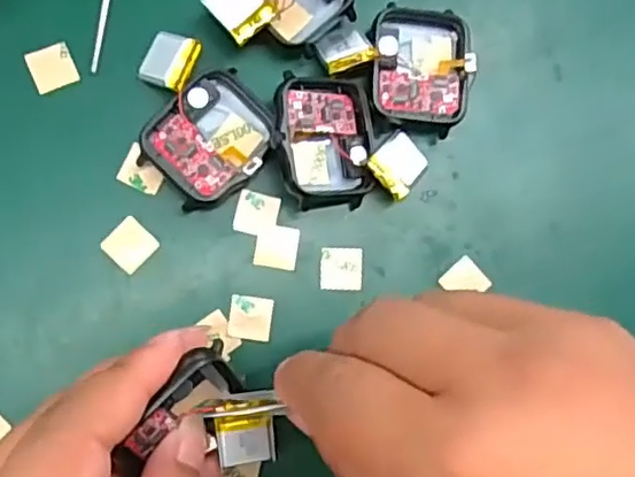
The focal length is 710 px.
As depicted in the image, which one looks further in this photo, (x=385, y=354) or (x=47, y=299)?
(x=47, y=299)

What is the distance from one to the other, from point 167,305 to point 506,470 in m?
0.137

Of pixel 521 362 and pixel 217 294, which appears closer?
pixel 521 362

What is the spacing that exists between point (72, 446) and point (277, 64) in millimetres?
160

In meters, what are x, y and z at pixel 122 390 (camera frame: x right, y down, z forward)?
(-0.053, 0.041, 0.191)

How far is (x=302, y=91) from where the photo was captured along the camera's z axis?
257 millimetres

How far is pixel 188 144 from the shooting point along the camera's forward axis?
252 mm

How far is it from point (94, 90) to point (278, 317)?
0.106 meters

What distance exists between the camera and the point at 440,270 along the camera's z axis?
0.273 meters

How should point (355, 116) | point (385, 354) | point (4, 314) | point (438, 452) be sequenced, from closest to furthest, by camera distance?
point (438, 452) → point (385, 354) → point (4, 314) → point (355, 116)

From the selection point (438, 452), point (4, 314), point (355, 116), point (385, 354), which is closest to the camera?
point (438, 452)

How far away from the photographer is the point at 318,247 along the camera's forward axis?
0.869ft

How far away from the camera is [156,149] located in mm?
250

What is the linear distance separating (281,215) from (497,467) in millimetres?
133

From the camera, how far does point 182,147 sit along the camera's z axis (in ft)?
0.826

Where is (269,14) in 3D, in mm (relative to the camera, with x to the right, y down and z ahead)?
(-17, -79, 257)

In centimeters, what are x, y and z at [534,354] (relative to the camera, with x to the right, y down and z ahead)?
(5.1, 2.7, 17.1)

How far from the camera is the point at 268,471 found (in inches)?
9.91

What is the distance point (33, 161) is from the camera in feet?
0.823

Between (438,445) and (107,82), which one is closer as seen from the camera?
(438,445)

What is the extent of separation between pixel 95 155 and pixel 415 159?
11.7 centimetres

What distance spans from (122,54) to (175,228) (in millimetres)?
67

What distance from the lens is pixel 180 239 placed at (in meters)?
0.256
